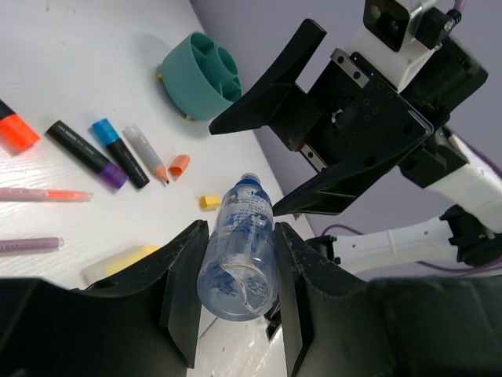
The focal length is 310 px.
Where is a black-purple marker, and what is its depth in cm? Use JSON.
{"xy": [67, 137], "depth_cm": 35.8}
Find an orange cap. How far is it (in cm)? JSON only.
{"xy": [182, 161], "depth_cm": 51.2}
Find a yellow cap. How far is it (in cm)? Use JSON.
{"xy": [209, 202], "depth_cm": 53.8}
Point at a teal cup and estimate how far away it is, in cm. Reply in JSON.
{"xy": [199, 72], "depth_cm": 51.1}
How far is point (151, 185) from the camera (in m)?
0.457
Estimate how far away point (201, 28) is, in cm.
80.7
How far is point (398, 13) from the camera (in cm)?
20.7
